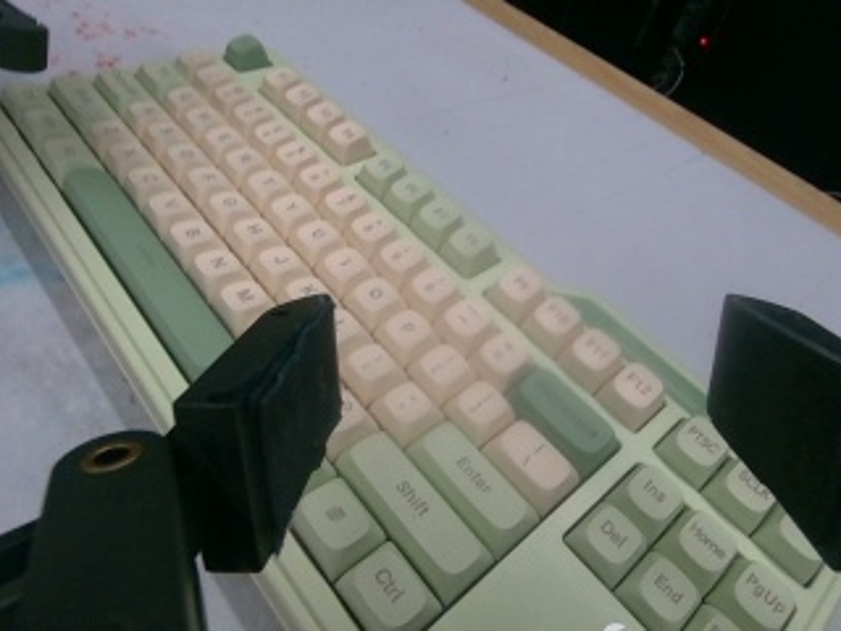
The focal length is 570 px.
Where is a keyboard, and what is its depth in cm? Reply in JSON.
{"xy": [532, 495], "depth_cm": 16.8}
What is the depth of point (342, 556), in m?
0.14
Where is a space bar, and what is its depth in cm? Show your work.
Location: (193, 335)
Endpoints: (122, 283), (167, 251)
Size in the image = √((167 − 122)² + (283 − 251)²) = 55 px
Real size ≈ 1.8 cm
Depth = focal length × real size / size in the image = 570 × 1.8 / 55 = 18.7 cm
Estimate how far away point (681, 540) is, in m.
0.16
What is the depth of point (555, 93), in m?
0.43
